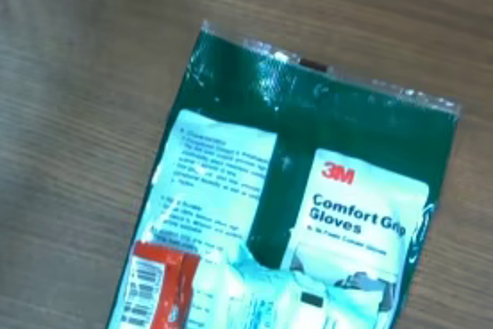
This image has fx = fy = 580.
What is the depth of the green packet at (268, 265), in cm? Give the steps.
Physical span ~ 13.8 cm
Edges: (138, 225), (403, 307)
Span in pixels = sqrt((403 - 138)**2 + (307 - 225)**2) = 277 px
Depth = focal length * physical span / span in pixels = 580 * 13.8 / 277 = 28.9 cm
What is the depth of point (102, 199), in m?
0.293
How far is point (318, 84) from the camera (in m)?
0.307
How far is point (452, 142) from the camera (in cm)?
30.4
